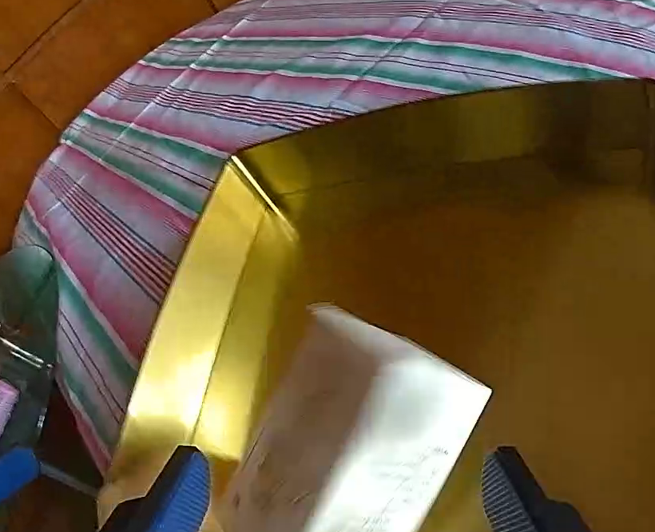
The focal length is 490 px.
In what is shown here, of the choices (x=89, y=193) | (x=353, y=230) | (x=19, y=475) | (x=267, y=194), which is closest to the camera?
(x=19, y=475)

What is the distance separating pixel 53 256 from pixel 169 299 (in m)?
0.323

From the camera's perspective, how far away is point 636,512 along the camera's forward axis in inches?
5.88

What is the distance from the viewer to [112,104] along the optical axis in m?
0.716

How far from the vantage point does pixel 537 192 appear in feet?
0.859

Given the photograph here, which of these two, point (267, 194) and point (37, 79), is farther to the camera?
point (37, 79)

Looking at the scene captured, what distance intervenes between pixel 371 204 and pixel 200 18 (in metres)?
0.784

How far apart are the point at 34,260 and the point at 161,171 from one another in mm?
212

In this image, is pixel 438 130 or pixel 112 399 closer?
pixel 438 130

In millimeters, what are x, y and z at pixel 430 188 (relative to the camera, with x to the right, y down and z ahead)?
(63, -49, 299)

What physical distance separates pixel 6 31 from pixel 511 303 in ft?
2.818

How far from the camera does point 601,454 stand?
17.0cm

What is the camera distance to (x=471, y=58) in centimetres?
36.6

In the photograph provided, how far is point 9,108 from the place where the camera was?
68.4 centimetres

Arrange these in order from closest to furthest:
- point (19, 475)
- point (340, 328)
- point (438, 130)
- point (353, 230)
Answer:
point (340, 328)
point (19, 475)
point (438, 130)
point (353, 230)

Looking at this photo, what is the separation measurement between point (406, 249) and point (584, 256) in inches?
3.97

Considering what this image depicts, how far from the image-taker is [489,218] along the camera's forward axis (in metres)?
0.267

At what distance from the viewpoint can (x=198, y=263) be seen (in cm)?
29.4

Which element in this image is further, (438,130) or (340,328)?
(438,130)

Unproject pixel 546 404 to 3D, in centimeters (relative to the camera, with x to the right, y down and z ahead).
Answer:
(9.6, 5.9, 19.4)

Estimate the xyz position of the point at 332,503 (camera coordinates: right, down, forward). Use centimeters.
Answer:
(0.1, 7.1, 13.6)

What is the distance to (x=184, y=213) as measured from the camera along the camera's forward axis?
0.416 metres

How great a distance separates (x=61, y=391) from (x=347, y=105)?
34.2 cm
